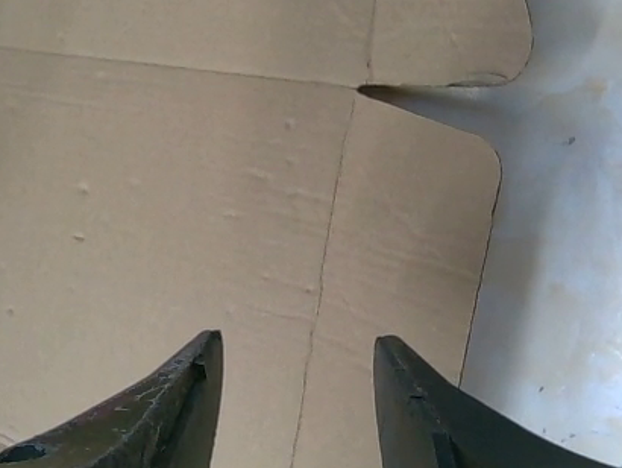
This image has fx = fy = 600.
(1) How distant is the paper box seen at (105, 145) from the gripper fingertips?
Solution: 0.135 metres
